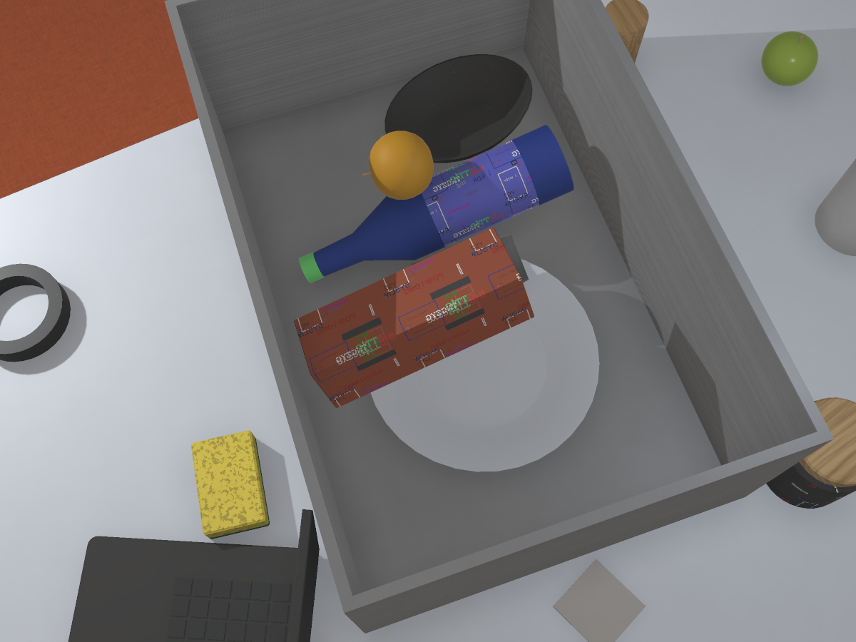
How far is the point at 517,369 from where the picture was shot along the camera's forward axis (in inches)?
37.73

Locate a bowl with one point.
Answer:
(462, 105)

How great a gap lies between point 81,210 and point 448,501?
53.7cm

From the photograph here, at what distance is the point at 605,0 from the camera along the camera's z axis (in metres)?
1.157

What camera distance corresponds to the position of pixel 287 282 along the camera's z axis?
1003 mm

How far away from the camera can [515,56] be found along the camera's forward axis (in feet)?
3.675

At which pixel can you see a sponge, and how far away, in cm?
(230, 484), 89.2 cm

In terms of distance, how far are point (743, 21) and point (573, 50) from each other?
1.036 feet

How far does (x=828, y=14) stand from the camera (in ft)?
3.760

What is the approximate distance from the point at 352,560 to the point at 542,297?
0.338m

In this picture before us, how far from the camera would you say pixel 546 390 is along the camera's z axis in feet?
3.109

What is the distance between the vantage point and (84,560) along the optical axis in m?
0.882

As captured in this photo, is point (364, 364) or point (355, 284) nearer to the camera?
point (364, 364)

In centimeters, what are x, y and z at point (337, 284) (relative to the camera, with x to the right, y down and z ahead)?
(-10.0, -4.1, 100.2)

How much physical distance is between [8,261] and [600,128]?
26.39 inches

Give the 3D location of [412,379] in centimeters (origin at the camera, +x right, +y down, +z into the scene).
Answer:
(-1.6, 6.1, 95.3)

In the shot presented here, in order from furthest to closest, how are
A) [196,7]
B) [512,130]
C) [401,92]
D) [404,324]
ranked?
[401,92]
[512,130]
[196,7]
[404,324]

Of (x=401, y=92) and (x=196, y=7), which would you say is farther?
(x=401, y=92)

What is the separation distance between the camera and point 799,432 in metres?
0.740
